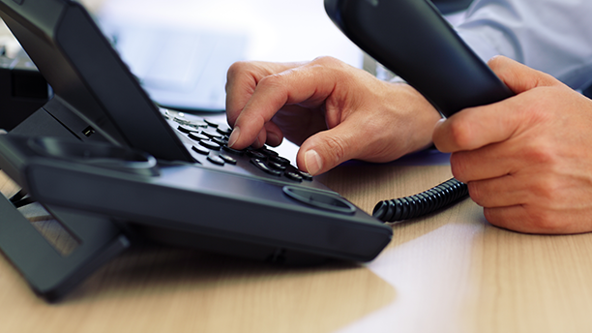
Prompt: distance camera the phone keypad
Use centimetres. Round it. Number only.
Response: 62

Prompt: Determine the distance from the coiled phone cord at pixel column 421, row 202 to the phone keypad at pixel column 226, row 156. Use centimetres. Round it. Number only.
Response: 13

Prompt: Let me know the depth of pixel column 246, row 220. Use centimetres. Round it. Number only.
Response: 55

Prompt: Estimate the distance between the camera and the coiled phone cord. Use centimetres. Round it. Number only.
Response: 66

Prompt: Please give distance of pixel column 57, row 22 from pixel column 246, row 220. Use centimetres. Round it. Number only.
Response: 15

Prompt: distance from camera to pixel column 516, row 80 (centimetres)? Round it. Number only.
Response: 67

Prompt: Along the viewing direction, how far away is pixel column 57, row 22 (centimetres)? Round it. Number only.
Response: 54

